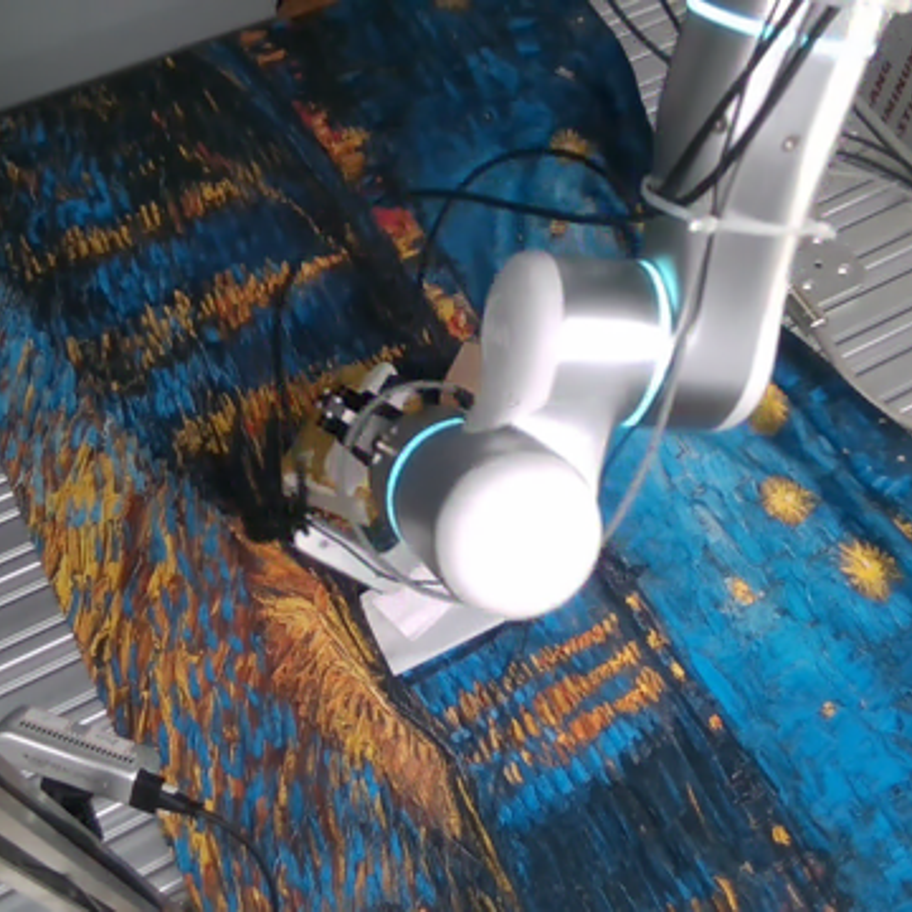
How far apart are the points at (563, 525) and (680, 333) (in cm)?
13.9
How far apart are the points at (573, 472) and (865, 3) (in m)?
0.270
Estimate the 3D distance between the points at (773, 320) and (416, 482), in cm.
22.8
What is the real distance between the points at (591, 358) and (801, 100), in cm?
16.9
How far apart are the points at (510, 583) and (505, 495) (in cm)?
4.5
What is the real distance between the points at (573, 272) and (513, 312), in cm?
4.4
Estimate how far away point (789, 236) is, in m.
0.639
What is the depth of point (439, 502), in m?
0.650
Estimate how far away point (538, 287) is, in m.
0.637
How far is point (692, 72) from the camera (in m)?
0.602
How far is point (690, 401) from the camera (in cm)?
67.5
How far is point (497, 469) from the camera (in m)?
0.620
